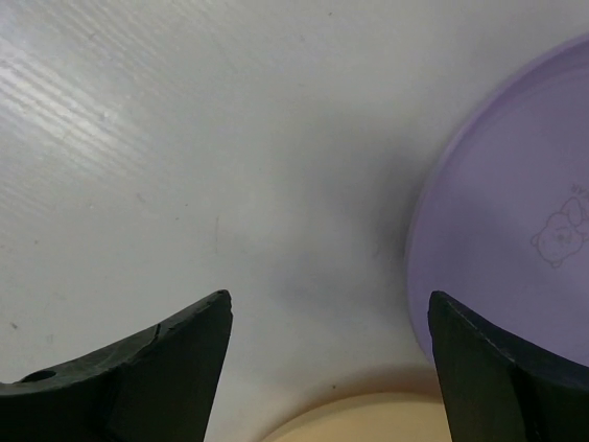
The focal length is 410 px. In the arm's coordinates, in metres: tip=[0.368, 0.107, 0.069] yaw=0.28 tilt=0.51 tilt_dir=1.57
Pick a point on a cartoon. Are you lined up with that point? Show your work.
Cartoon: pixel (569, 229)
Spot straight below the gripper: (315, 246)
Error right in the image ≈ 0.137 m
Error up in the image ≈ 0.001 m
Image right, in the arm's axes = (cos(yaw), sin(yaw)) = (cos(0.28), sin(0.28)) = (0.961, 0.276)
Image up, in the arm's axes = (-sin(yaw), cos(yaw)) = (-0.276, 0.961)
Move = error right × image right + error up × image up = 0.137 × (0.961, 0.276) + 0.001 × (-0.276, 0.961) = (0.131, 0.039) m
New position = tip + move = (0.368, 0.107) + (0.131, 0.039) = (0.499, 0.146) m
Length of the move = √(0.131² + 0.039²) = 0.137 m
Lined up (within 0.02 m)? 0.137 ≥ 0.02, so no
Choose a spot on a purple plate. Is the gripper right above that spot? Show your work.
Purple plate: pixel (539, 227)
Spot straight below the gripper: (315, 246)
Error right in the image ≈ 0.118 m
Error up in the image ≈ 0.004 m
Image right, in the arm's axes = (cos(yaw), sin(yaw)) = (cos(0.28), sin(0.28)) = (0.961, 0.276)
Image up, in the arm's axes = (-sin(yaw), cos(yaw)) = (-0.276, 0.961)
Move = error right × image right + error up × image up = 0.118 × (0.961, 0.276) + 0.004 × (-0.276, 0.961) = (0.112, 0.036) m
New position = tip + move = (0.368, 0.107) + (0.112, 0.036) = (0.480, 0.143) m
Length of the move = √(0.112² + 0.036²) = 0.118 m
Lined up (within 0.02 m)? 0.118 ≥ 0.02, so no
